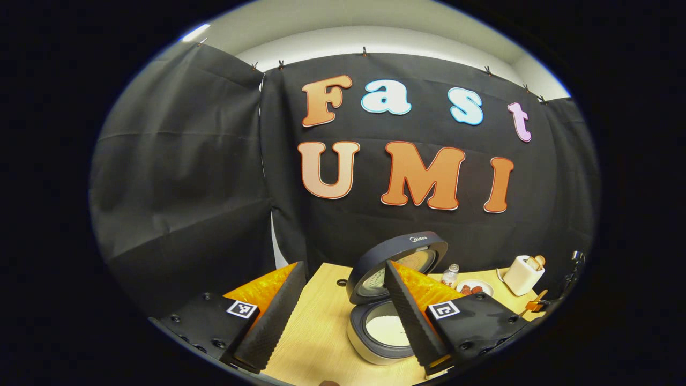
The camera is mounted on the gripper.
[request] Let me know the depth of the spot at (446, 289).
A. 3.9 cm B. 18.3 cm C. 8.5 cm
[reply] C
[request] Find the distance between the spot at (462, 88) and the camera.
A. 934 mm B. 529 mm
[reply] B
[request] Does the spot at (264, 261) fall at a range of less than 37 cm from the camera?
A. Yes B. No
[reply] B
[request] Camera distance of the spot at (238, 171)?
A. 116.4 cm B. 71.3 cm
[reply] B
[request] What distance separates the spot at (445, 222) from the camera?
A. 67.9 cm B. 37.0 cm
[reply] A
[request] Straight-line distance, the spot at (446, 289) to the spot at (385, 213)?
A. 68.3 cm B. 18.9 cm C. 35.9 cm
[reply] A
